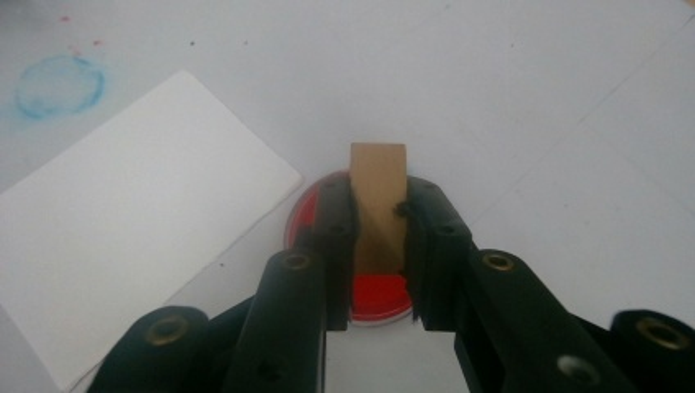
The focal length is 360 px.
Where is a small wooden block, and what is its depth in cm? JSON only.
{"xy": [377, 159], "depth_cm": 9.4}
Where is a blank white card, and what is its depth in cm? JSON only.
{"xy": [133, 208], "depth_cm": 18.8}
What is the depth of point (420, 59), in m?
0.23
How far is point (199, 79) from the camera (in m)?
0.22
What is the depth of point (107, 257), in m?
0.18
